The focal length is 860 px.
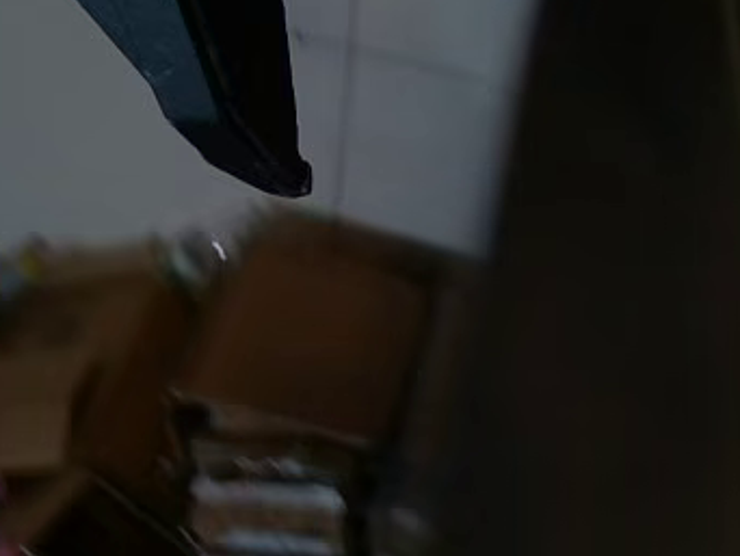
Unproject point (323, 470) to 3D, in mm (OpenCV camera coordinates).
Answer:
(-51, 220, 997)

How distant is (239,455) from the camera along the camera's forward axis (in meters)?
1.002

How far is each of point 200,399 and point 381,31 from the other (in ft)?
1.471

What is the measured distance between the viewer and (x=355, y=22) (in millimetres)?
948

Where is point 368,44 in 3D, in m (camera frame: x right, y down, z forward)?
(0.000, -0.258, 0.958)

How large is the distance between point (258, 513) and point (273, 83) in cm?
96.8

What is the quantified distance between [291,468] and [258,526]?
3.33 inches

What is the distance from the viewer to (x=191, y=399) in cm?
97.0

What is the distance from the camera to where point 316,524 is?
3.323 feet

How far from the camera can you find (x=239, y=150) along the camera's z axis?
96 millimetres

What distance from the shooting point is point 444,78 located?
37.84 inches

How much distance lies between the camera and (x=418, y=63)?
0.955 m

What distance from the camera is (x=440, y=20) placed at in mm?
923

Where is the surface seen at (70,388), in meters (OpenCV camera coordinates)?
(-0.353, 0.132, 1.075)

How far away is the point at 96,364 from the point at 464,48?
58.4 centimetres

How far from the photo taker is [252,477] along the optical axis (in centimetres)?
101.3
